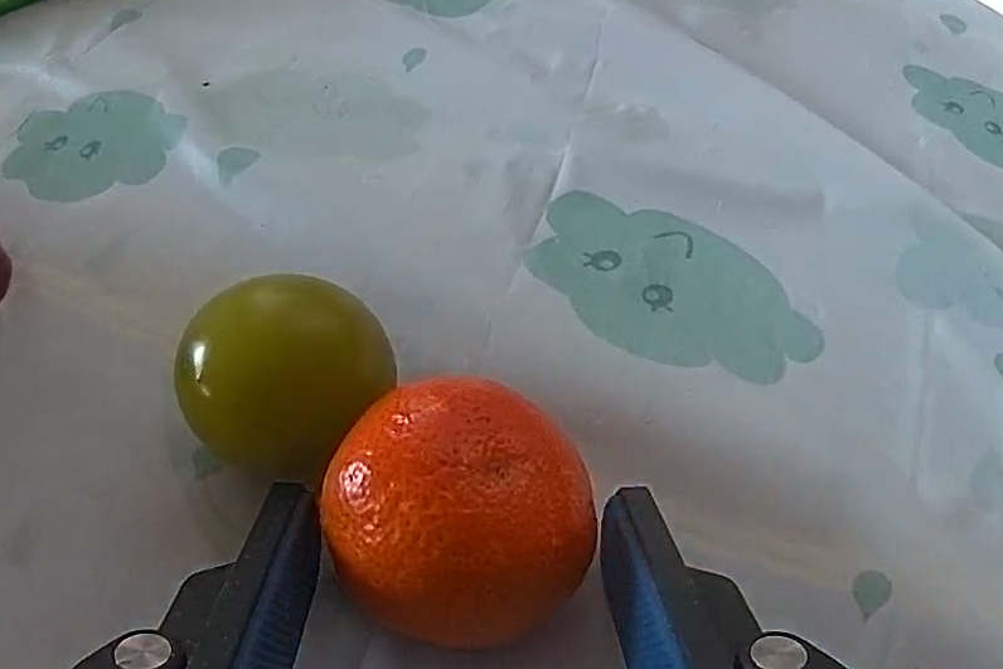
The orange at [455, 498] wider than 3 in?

No

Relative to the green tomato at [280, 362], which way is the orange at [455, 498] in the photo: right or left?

Right

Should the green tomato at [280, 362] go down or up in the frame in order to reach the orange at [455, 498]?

Down

